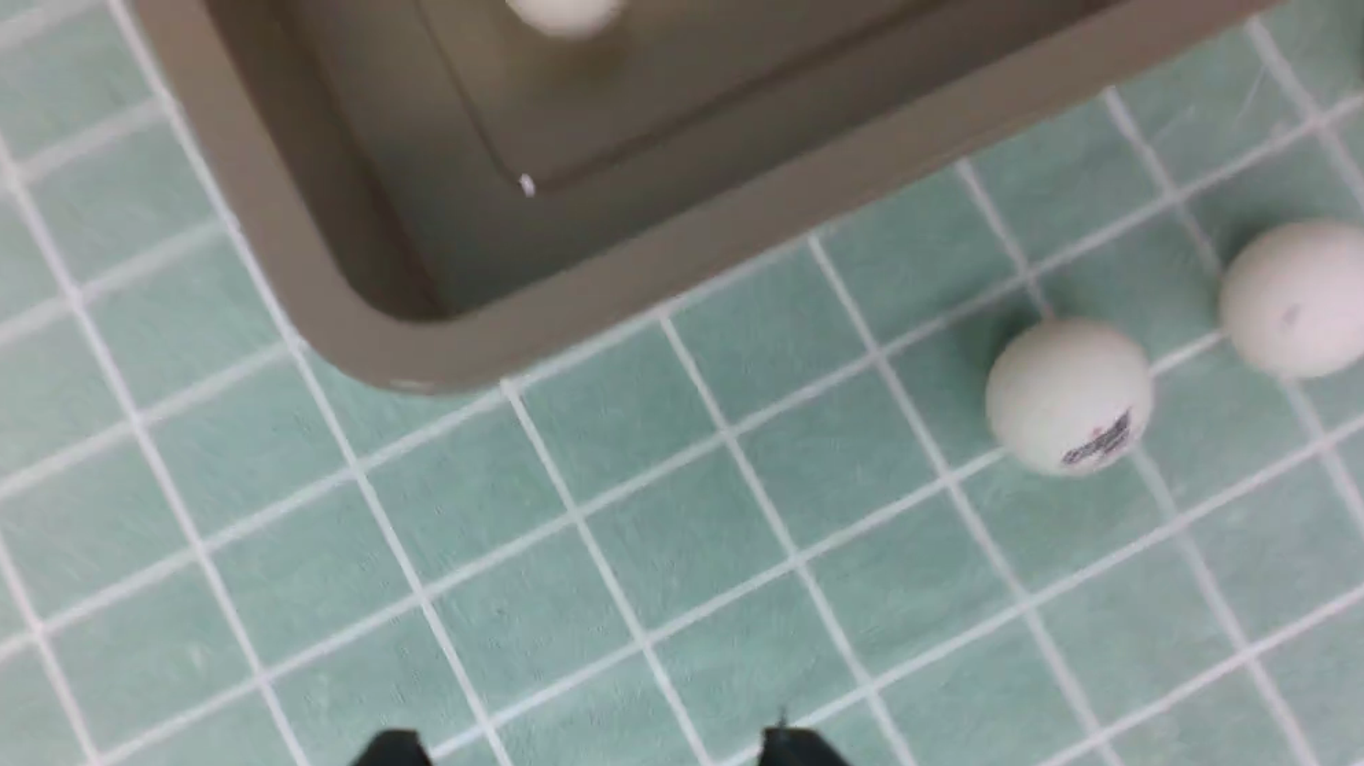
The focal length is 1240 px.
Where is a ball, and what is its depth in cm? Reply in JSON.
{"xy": [1069, 382], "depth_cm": 31.1}
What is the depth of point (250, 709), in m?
0.337
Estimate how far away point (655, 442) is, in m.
0.346
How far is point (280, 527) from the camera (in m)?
0.343
